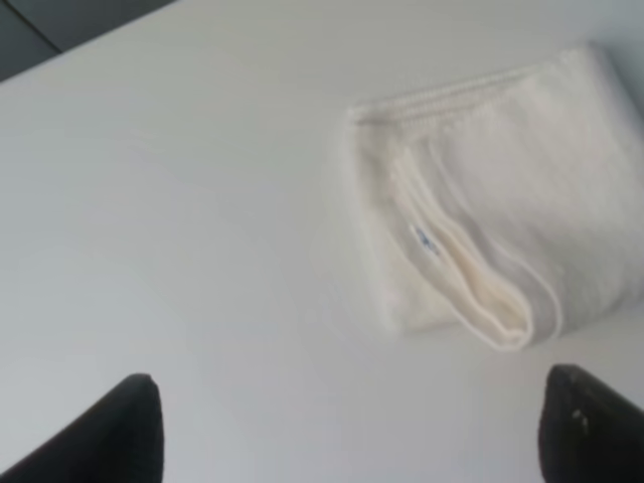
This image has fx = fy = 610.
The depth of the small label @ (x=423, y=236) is 41.9cm.
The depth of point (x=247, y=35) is 48.0cm.
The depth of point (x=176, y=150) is 47.1cm.
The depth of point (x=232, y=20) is 48.3cm.
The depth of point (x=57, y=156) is 47.5cm.
